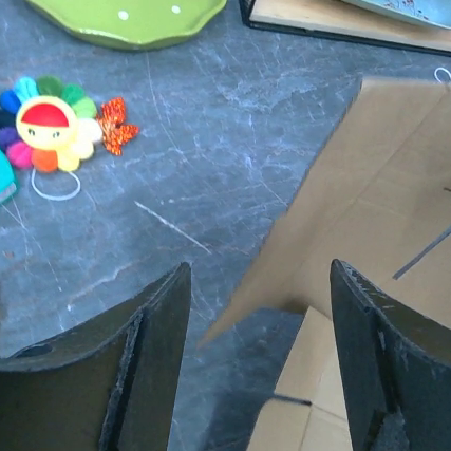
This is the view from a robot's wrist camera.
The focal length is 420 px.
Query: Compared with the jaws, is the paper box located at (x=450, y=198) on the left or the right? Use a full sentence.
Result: To reach the paper box located at (x=450, y=198), the hand has to go right.
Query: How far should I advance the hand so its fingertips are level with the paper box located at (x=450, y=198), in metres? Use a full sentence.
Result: Projected onto the approach axis, the distance from the fingertips to the paper box located at (x=450, y=198) comes to 0.061 m.
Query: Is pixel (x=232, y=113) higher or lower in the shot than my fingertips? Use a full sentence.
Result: In the shot, pixel (x=232, y=113) appears higher than the fingertips.
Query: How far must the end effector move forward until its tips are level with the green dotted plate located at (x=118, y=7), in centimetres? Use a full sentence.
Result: Projected onto the approach axis, the distance from the fingertips to the green dotted plate located at (x=118, y=7) comes to 29.2 cm.
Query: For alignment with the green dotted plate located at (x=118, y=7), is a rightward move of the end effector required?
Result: no
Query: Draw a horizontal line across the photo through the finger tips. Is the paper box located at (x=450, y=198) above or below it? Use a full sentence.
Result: The paper box located at (x=450, y=198) appears above the finger tips in the photo.
